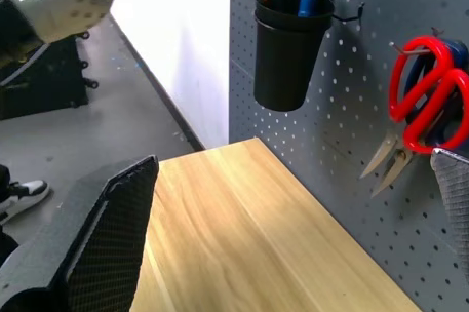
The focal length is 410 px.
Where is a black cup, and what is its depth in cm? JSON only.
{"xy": [288, 39], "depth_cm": 40.0}
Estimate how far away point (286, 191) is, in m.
0.597
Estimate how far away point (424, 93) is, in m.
0.321
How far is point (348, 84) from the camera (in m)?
0.473
